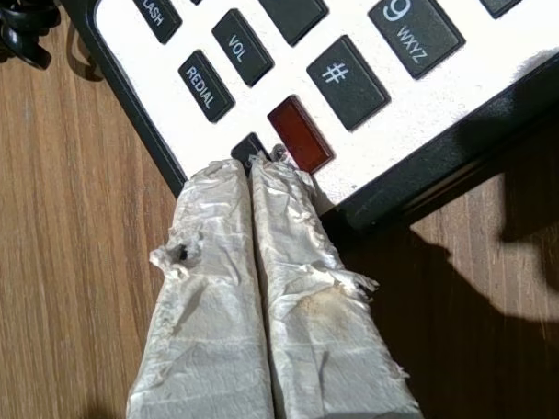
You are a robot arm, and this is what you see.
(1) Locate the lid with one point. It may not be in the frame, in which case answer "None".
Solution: None
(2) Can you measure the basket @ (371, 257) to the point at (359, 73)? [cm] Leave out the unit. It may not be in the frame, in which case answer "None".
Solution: None
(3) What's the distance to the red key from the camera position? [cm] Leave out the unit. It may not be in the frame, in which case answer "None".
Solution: 12.0
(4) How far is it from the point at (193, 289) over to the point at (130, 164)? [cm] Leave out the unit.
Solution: 10.8
